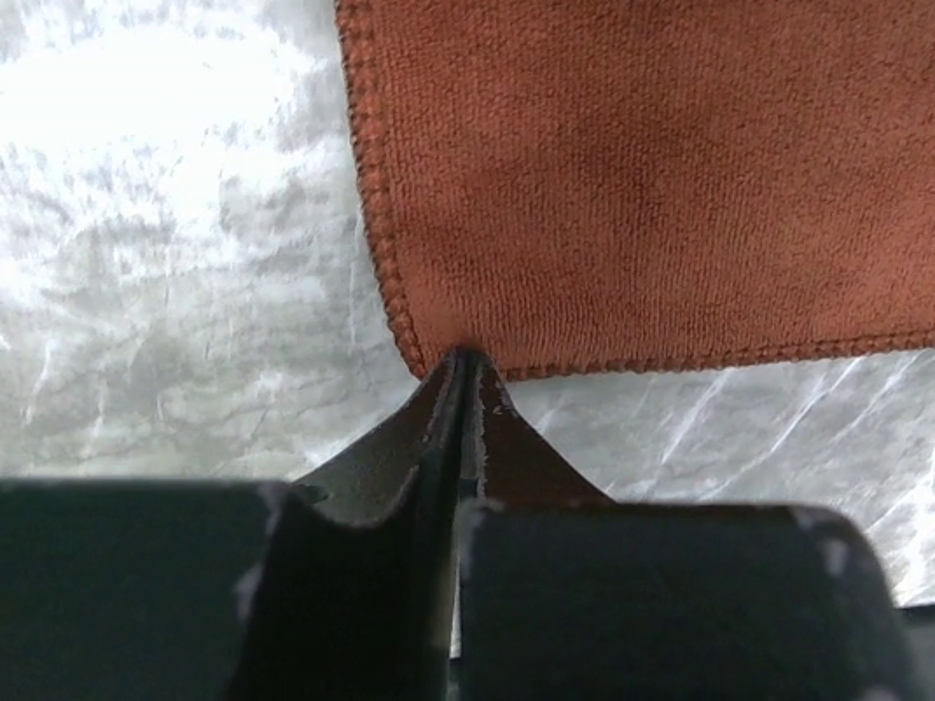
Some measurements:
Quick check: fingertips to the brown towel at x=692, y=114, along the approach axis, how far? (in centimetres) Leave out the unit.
2.7
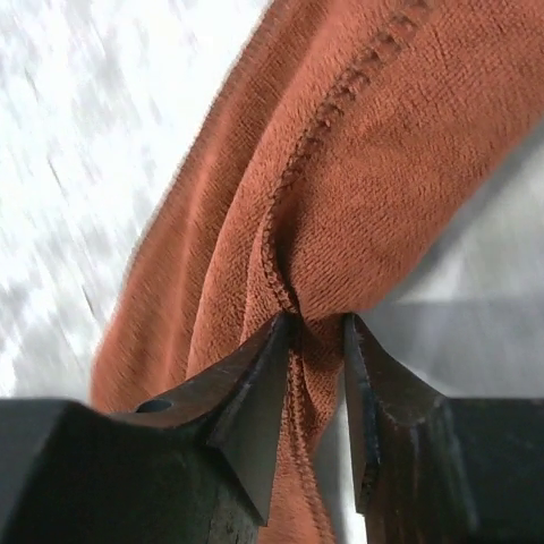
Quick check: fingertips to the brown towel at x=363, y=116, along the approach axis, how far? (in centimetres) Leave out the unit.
2.6
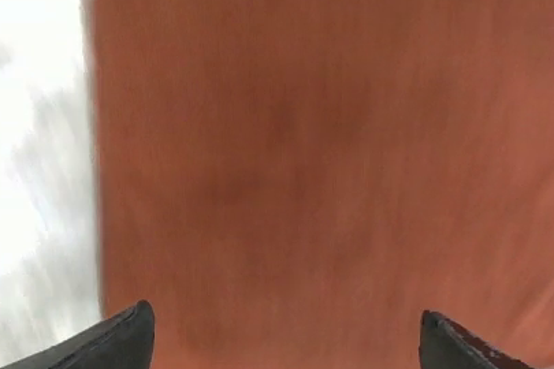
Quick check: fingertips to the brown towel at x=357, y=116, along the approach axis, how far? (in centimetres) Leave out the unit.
13.7
